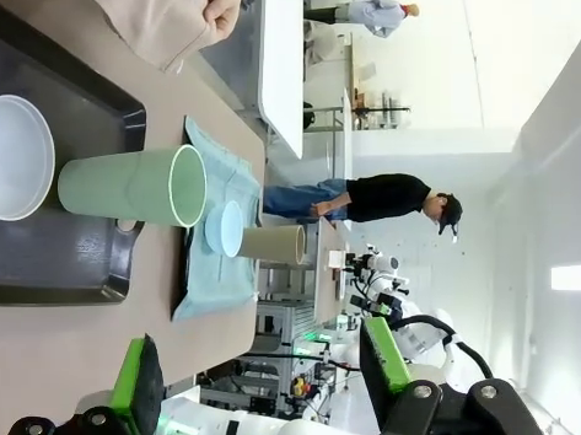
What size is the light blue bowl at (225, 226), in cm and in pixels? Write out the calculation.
Actual size ≈ 11.2 cm
Edge pixels: (224, 203), (224, 254)
Size in pixels = 254 − 203 = 51 px
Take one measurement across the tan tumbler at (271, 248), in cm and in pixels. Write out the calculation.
Actual size ≈ 7.9 cm
Edge pixels: (270, 261), (275, 227)
Size in pixels = √((275 − 270)² + (261 − 227)²) = 34 px
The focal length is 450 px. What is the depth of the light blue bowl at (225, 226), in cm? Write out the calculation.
Depth = focal length × actual size / size in pixels = 450 × 11.2 / 51 = 98.8 cm
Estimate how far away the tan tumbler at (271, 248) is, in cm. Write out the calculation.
Depth = focal length × actual size / size in pixels = 450 × 7.9 / 34 = 104.6 cm
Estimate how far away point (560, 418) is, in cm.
299.5
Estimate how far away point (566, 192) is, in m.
3.46
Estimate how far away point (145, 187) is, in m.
0.47
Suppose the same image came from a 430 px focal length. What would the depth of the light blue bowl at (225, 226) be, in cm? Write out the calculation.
Depth = focal length × actual size / size in pixels = 430 × 11.2 / 51 = 94.4 cm
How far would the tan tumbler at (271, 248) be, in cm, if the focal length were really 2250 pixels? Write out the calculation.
Depth = focal length × actual size / size in pixels = 2250 × 7.9 / 34 = 522.8 cm
